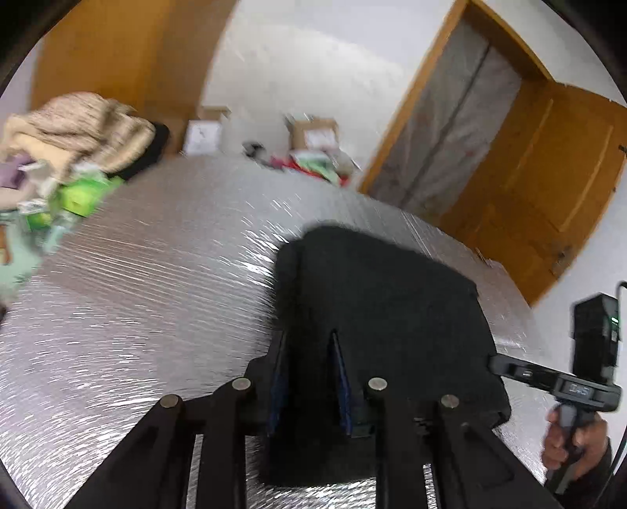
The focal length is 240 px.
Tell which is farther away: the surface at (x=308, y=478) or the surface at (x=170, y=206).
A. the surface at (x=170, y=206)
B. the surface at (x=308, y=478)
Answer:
A
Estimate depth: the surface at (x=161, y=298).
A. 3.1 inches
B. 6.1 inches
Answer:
B
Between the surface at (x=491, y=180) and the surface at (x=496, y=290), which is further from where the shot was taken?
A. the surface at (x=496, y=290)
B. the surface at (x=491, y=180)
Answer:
B
